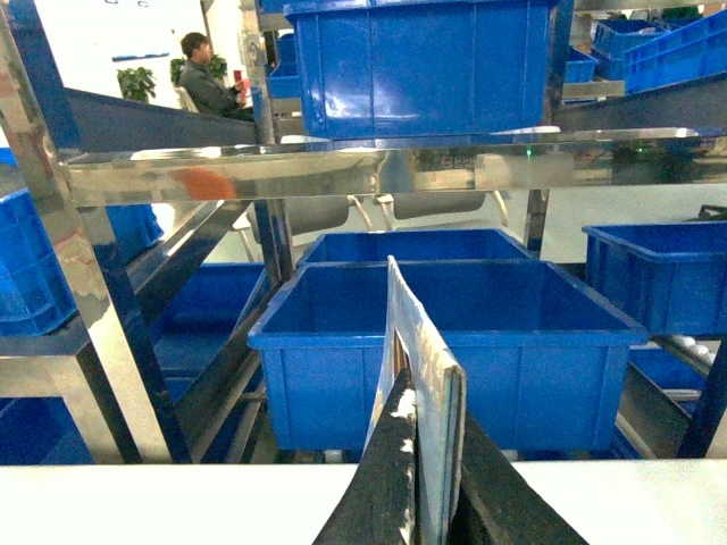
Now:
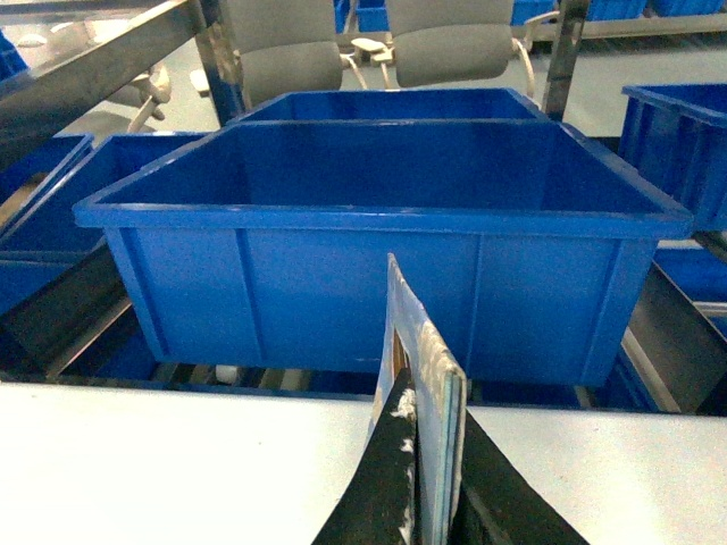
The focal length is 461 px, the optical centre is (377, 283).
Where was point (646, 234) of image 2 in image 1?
[621, 342]
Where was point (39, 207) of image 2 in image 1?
hidden
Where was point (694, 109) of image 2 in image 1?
[636, 248]
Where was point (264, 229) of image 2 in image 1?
[378, 350]
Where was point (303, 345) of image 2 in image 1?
hidden
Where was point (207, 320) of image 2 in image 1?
[325, 416]
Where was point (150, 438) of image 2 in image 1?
[312, 498]
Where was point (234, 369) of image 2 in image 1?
[338, 453]
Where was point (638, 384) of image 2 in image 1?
[632, 450]
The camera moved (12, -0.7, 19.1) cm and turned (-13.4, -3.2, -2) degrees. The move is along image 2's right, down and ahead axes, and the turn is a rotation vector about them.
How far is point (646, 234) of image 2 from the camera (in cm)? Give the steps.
Match in image 1: (621, 342)
Lens distortion: small
Without the rotation = (621, 342) rotated by (13.4, 3.2, 2) degrees = (653, 243)
Parallax in y = 243 - 234 = 9 px, too small to triangulate
Depth by eye: about 31.6 cm
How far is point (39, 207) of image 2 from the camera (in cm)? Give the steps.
Match in image 1: hidden, so can't triangulate
Depth by eye: about 94.7 cm
